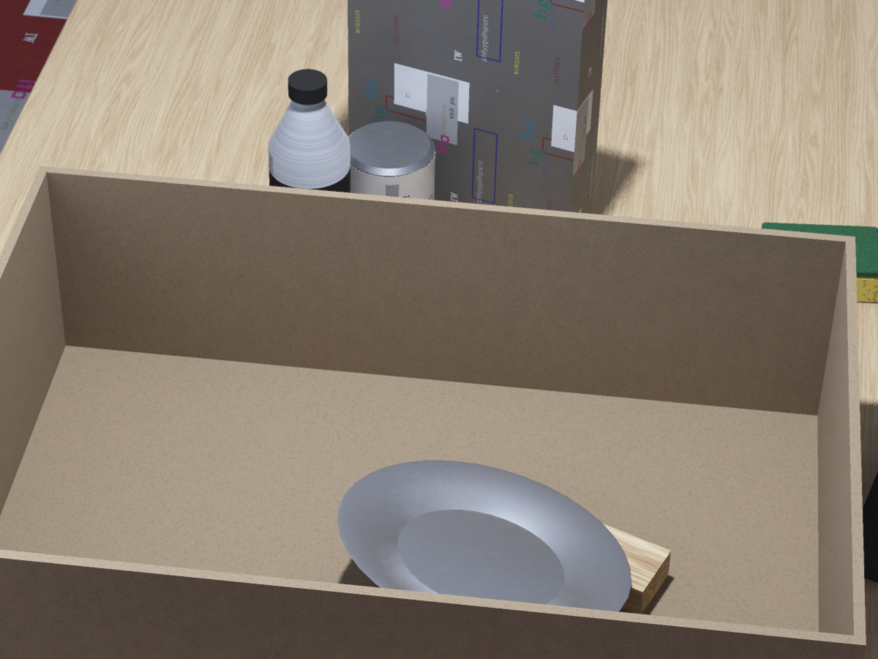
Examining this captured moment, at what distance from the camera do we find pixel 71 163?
2016 millimetres

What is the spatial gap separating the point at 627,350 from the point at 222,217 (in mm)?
320

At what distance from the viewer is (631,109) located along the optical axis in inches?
82.49

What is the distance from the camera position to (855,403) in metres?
1.53

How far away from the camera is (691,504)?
169.6cm

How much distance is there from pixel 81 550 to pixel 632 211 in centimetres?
58.9

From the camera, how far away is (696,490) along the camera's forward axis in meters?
1.71

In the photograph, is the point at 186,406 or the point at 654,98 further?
the point at 654,98

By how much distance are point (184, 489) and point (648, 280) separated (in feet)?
1.23

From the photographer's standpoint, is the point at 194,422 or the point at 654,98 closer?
the point at 194,422

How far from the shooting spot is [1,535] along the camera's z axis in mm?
1659

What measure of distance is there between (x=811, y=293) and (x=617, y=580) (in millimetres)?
275

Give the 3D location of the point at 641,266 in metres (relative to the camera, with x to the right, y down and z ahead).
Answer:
(0.148, -0.046, 1.704)

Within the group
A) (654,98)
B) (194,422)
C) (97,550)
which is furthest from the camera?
(654,98)

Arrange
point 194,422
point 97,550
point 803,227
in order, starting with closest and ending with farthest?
point 97,550 → point 194,422 → point 803,227

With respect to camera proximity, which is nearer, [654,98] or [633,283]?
[633,283]

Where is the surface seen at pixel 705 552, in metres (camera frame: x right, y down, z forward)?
(0.190, 0.159, 1.659)

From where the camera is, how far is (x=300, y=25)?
2.19 m

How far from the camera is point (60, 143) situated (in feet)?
6.69

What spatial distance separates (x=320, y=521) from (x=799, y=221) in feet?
1.77

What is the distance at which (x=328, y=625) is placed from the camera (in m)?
1.41

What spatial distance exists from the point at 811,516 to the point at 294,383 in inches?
16.01

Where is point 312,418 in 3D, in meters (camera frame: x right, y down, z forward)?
(-0.096, 0.067, 1.762)
